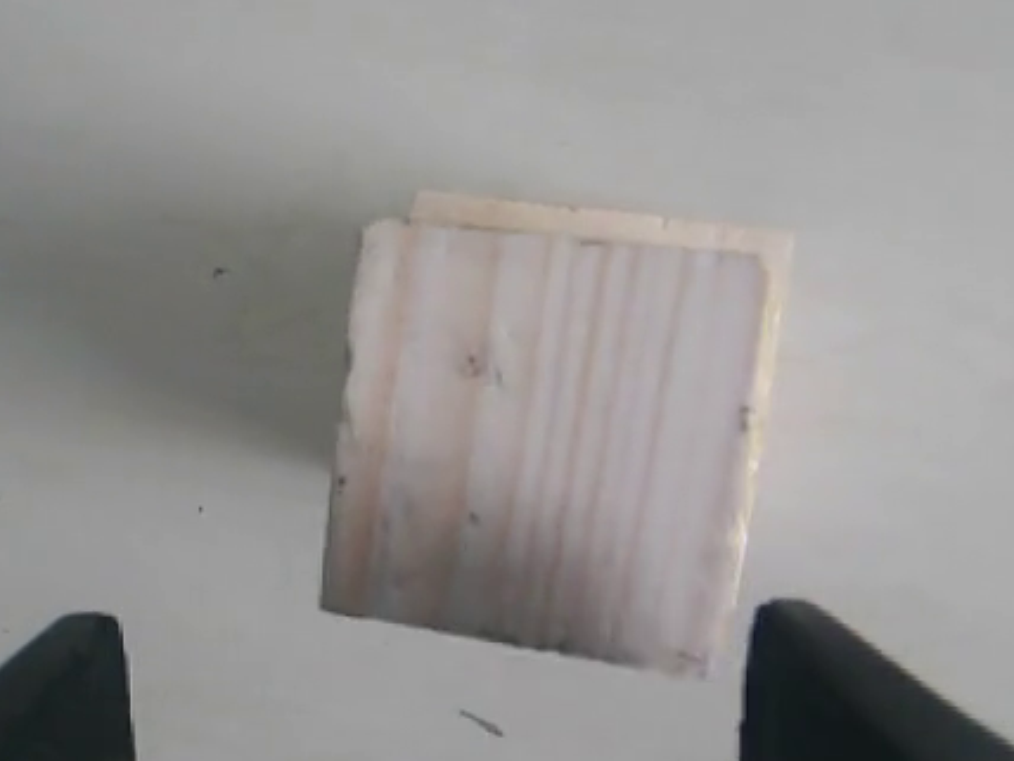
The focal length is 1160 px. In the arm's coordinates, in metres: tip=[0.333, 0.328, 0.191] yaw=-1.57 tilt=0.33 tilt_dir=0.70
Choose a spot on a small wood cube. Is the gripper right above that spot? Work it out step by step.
Small wood cube: pixel (555, 401)
Spot straight below the gripper: (469, 637)
Error right in the image ≈ 0.009 m
Error up in the image ≈ 0.028 m
Image right, in the arm's axes = (cos(yaw), sin(yaw)) = (cos(-1.57), sin(-1.57)) = (0.001, -1.000)
Image up, in the arm's axes = (-sin(yaw), cos(yaw)) = (1.000, 0.001)
Move = error right × image right + error up × image up = 0.009 × (0.001, -1.000) + 0.028 × (1.000, 0.001) = (0.028, -0.009) m
Goal = tip + move = (0.333, 0.328) + (0.028, -0.009) = (0.361, 0.319) m
Distance to move = √(0.028² + (-0.009)²) = 0.029 m
Lined up (within 0.02 m)? 0.029 ≥ 0.02, so no
